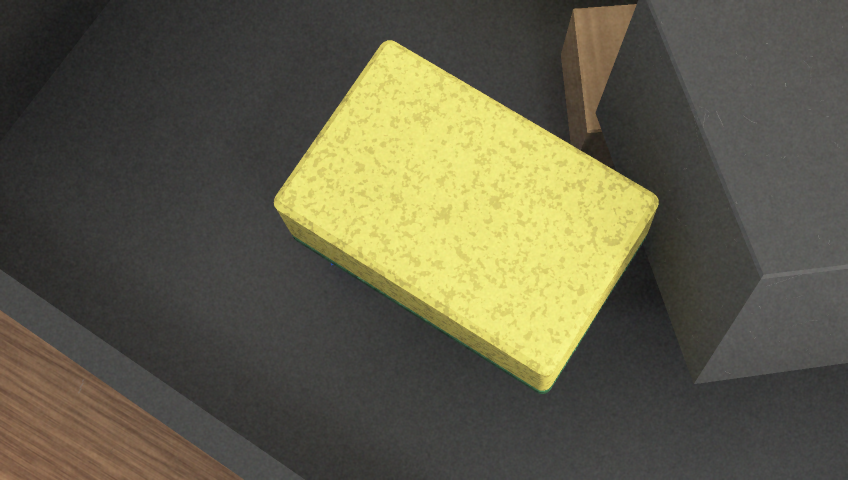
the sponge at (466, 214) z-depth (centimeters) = 38.0
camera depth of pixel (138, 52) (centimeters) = 50.3
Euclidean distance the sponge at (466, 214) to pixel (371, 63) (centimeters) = 5.3
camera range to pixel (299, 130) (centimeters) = 49.6
